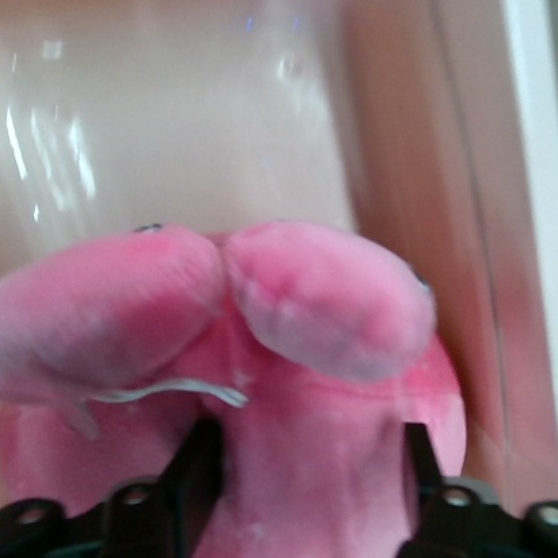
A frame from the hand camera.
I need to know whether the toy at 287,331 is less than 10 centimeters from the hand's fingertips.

Yes

